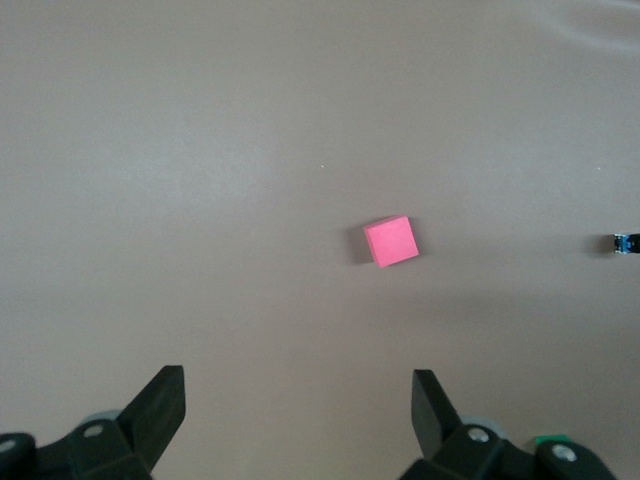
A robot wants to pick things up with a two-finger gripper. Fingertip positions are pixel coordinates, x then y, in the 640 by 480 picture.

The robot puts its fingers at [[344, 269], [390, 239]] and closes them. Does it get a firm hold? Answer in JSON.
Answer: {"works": false, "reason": "finger_hits_object"}

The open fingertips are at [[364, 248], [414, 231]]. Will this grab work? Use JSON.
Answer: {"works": true}

